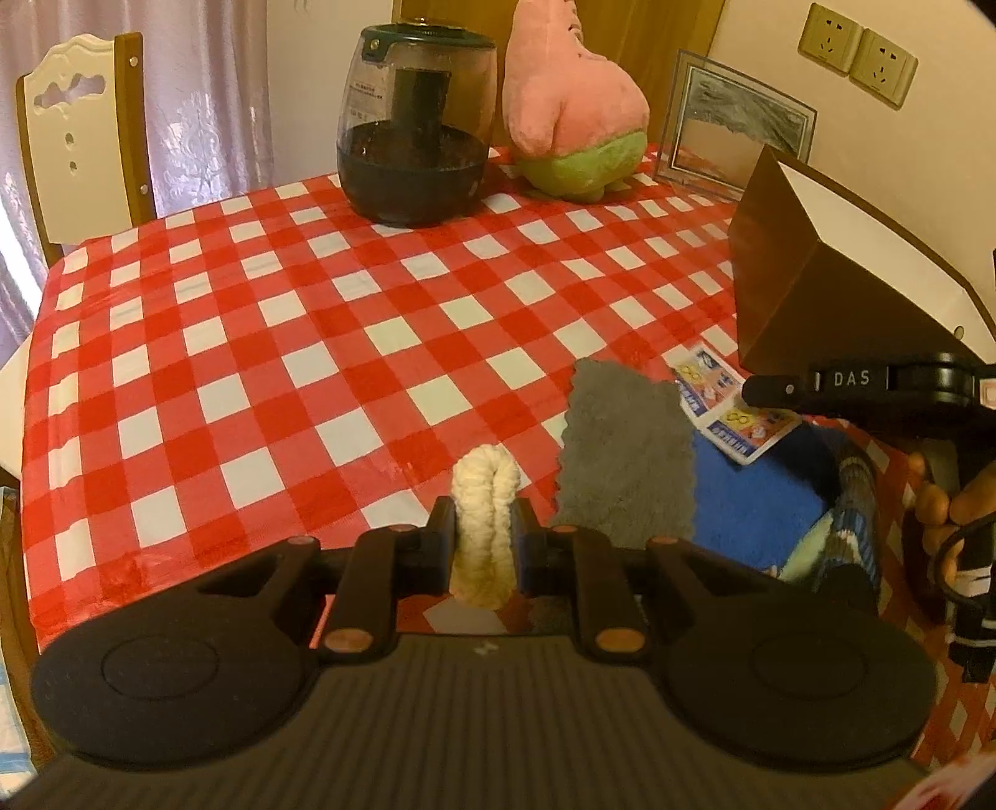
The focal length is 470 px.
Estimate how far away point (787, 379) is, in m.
0.20
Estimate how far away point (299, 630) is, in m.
0.07
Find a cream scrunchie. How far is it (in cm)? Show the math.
Position in the image: (485, 476)
Edge pixels: (481, 607), (487, 444)
Size in pixels = √((487 - 481)² + (607 - 444)²) = 163 px
Physical size ≈ 5.4 cm
Depth = focal length × physical size / size in pixels = 470 × 5.4 / 163 = 15.6 cm
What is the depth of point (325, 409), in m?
0.24
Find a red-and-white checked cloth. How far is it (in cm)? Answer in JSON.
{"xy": [264, 367], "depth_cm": 24.8}
